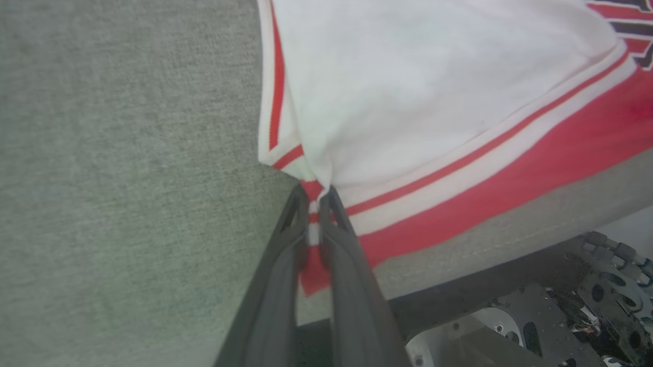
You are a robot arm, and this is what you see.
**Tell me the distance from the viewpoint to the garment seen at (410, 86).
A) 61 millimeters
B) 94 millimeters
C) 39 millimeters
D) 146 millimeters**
B

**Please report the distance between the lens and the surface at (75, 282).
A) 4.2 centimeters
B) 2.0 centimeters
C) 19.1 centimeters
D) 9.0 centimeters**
D

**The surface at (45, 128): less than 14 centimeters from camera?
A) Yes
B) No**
A

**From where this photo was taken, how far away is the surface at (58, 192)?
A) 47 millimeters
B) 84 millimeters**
B

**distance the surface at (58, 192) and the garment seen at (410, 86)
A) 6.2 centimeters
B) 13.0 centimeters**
B

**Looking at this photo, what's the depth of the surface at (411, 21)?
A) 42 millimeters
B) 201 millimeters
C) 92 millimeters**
C

